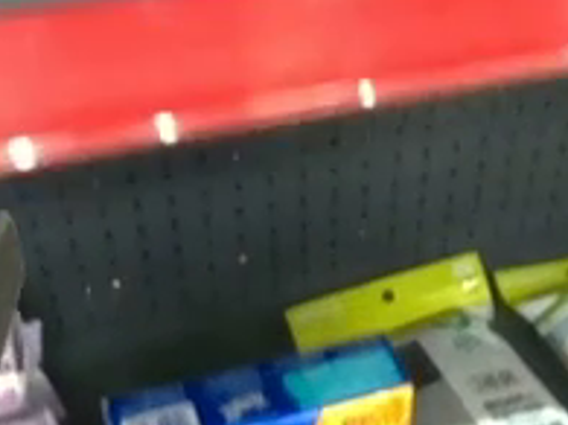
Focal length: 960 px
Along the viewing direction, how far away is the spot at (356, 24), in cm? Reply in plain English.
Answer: The distance between the lens and the spot at (356, 24) is 28.6 cm.
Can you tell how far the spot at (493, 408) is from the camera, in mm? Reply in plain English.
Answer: The spot at (493, 408) sits 616 mm from the camera.
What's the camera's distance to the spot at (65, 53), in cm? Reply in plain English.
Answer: The spot at (65, 53) appears at a camera distance of 27.0 cm.
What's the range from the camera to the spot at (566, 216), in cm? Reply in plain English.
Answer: The z-distance from the camera to the spot at (566, 216) is 78.3 cm.
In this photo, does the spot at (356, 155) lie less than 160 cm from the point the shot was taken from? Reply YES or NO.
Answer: YES.
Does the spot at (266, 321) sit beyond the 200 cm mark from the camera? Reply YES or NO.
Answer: NO.
